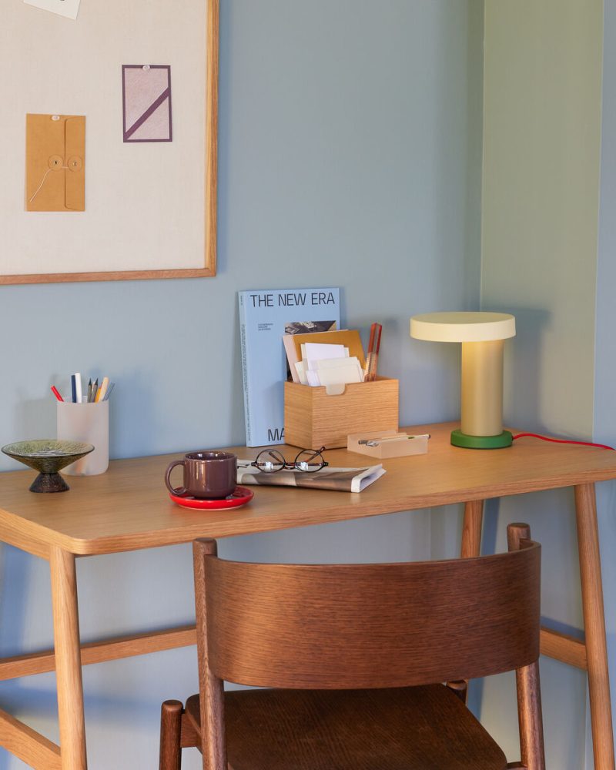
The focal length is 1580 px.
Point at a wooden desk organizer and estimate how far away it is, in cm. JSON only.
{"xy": [338, 412], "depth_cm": 311.2}
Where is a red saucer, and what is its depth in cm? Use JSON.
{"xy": [215, 503], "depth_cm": 263.6}
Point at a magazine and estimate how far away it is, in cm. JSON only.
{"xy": [271, 350], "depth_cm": 318.6}
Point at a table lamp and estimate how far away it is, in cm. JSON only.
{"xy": [475, 370], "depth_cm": 317.4}
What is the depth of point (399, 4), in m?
3.280
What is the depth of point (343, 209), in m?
3.273
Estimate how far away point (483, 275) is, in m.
3.457
